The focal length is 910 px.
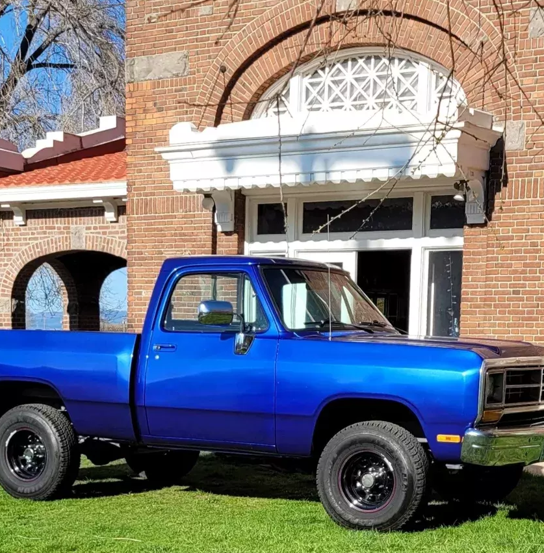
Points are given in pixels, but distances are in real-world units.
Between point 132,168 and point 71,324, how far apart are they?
8652mm

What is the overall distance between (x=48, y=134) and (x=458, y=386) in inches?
533

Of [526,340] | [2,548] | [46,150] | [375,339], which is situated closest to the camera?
[2,548]

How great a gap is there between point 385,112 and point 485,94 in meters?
1.26

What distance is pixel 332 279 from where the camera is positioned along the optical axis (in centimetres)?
798

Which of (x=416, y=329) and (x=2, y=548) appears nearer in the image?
(x=2, y=548)

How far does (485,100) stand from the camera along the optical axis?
11307 mm

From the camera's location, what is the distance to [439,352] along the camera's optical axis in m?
6.35

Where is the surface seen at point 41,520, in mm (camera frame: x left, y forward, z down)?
(1755, 6866, 1860)

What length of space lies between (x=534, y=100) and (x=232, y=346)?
5851mm

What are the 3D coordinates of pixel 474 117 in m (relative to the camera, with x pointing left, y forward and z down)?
(-2.31, 10.57, -1.81)

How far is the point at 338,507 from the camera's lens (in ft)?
21.6

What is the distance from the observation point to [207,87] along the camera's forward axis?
42.3 feet

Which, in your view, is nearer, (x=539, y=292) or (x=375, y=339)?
(x=375, y=339)

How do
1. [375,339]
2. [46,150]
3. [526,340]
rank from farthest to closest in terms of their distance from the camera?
[46,150], [526,340], [375,339]

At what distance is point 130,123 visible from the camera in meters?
13.5

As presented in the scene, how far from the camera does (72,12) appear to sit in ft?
69.9

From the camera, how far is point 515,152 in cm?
1112

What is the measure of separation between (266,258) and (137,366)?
4.53ft

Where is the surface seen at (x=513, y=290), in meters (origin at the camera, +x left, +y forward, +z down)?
(-2.90, 11.14, 0.17)

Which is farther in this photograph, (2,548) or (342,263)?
(342,263)

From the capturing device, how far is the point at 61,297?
71.2 ft

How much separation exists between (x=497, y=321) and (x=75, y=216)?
769 centimetres
